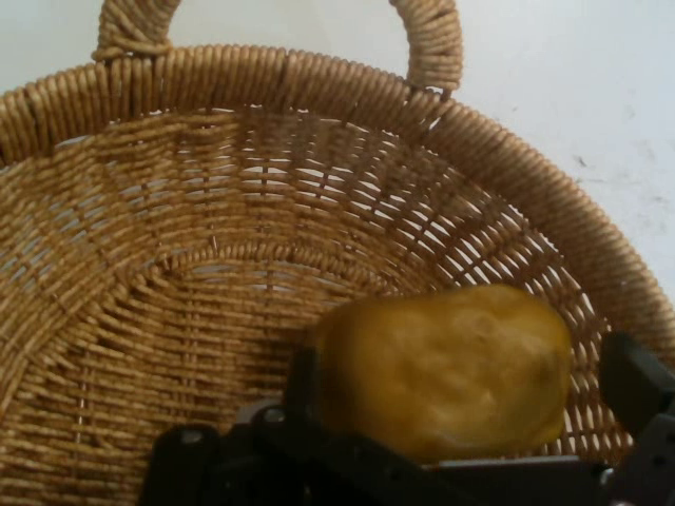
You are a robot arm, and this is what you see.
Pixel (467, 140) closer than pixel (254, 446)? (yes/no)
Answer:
no
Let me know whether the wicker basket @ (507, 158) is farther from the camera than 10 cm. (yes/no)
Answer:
yes
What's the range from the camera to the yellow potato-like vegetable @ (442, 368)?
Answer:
about 19.4 cm
